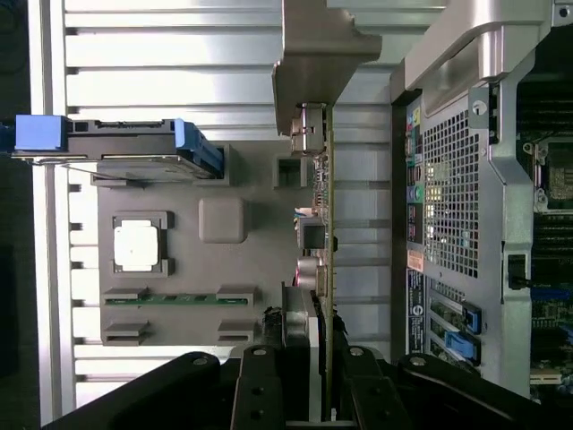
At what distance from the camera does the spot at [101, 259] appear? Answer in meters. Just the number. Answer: 0.354
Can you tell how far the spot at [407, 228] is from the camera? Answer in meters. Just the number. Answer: 0.344
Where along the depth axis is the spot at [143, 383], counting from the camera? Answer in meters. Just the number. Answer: 0.088
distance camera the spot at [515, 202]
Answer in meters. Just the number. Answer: 0.194
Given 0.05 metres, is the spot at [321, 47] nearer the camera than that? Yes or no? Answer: No
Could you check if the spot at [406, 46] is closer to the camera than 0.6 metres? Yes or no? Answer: Yes
